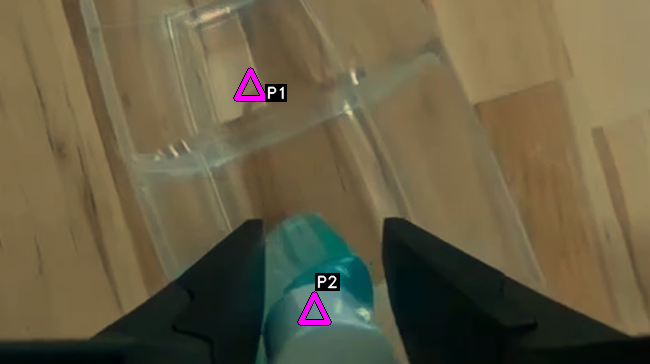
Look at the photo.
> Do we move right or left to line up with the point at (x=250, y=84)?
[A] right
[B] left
B
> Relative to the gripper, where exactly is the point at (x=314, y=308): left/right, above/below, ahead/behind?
Left 0.5 centimetres, down 0.0 centimetres, back 2.6 centimetres
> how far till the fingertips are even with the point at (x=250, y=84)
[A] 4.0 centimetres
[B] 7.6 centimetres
B
